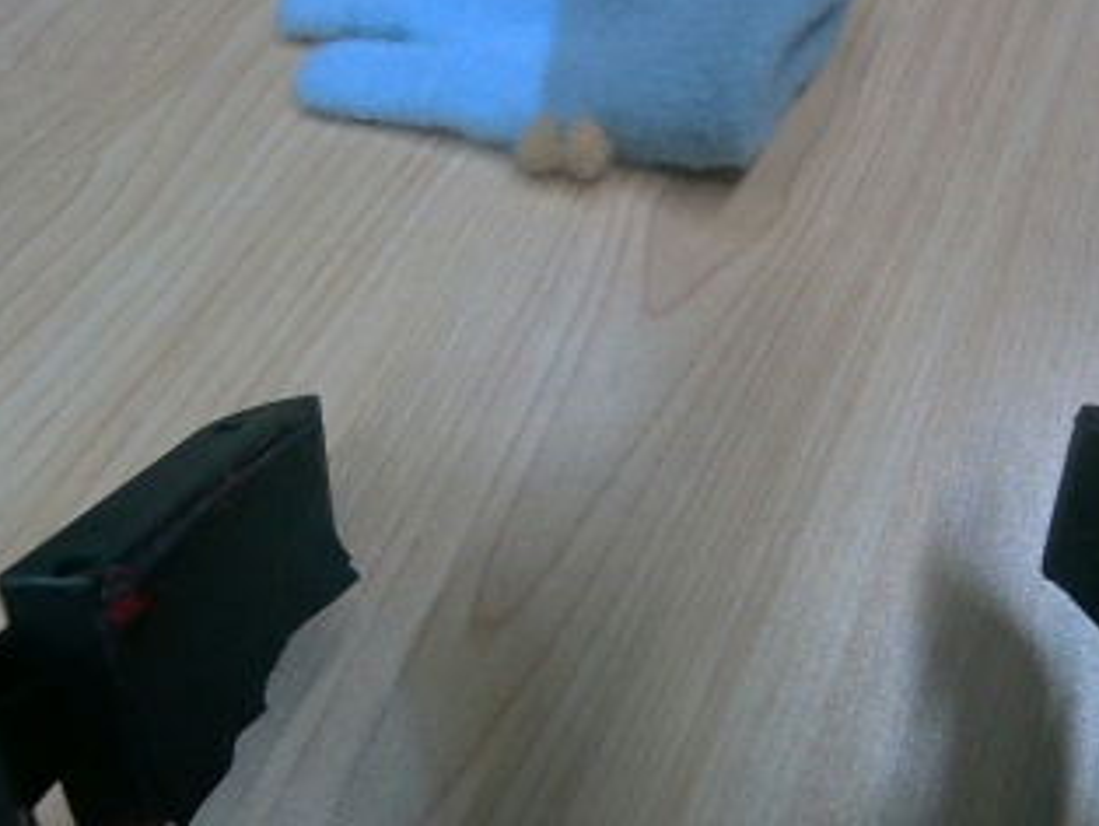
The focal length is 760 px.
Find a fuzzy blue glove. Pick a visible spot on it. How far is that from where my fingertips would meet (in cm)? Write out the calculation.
Where the fingertips would meet: pixel (684, 457), depth ~ 11.4 cm
Fuzzy blue glove: pixel (652, 75), depth ~ 13.8 cm
Forward = object depth - fingertip depth = 13.8 - 11.4 = 2.4 cm
Right of the fingertips ~ -0.4 cm
Down from the fingertips ~ -6.8 cm
Distance = sqrt(forward**2 + right**2 + down**2) = sqrt(2.4**2 + (-0.4)**2 + (-6.8)**2) = 7.2 cm
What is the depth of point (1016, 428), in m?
0.115
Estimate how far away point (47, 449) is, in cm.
13.0
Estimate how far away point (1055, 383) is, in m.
0.118
